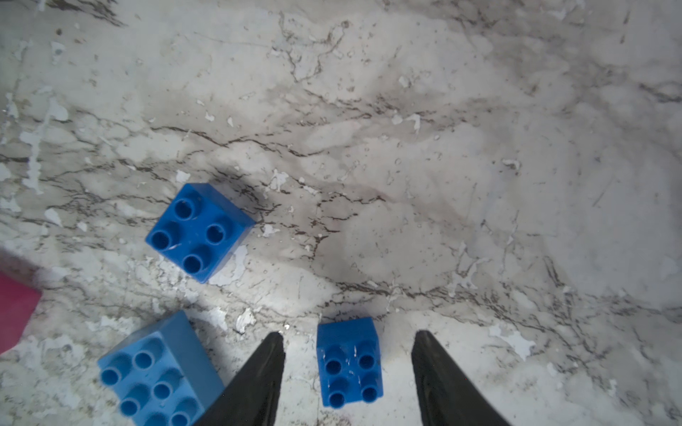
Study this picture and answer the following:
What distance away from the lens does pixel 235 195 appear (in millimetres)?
126

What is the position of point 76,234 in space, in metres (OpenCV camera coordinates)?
(-0.136, 0.011, 0.122)

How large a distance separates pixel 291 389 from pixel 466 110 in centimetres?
17.8

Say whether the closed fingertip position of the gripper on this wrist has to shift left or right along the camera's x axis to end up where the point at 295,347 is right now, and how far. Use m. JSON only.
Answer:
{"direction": "left", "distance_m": 0.028}

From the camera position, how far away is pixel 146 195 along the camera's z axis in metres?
0.123

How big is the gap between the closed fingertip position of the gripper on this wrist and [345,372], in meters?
0.026

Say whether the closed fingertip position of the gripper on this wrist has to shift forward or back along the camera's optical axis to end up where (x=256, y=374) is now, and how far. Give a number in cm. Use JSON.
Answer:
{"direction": "back", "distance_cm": 2.1}

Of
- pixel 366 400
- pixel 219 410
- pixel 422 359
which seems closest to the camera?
pixel 219 410

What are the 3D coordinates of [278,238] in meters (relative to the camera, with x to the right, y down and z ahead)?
(-0.035, 0.013, 0.130)

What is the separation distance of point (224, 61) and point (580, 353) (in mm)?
266

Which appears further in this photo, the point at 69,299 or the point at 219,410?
the point at 69,299

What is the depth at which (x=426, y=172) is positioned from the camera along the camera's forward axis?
0.134 metres

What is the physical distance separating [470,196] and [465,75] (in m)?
0.062

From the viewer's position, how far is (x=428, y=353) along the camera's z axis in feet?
0.272

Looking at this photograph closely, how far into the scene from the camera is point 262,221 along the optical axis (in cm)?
12.9

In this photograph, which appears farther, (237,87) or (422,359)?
(237,87)

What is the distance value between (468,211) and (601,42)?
0.383 feet

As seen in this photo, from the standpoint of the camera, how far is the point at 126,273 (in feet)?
0.413

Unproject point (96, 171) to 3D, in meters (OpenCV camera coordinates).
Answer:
(-0.123, -0.019, 0.119)

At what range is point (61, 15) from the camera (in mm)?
112

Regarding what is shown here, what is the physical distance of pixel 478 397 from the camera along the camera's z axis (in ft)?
0.212

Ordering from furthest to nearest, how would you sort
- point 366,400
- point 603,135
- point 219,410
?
1. point 603,135
2. point 366,400
3. point 219,410

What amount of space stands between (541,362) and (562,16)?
0.192 m

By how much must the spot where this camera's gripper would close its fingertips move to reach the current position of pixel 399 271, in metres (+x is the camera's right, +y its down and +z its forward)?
(0.032, -0.019, 0.043)

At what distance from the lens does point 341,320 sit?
138 millimetres

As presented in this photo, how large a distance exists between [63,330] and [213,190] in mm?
107

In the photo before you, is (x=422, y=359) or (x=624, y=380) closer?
(x=422, y=359)
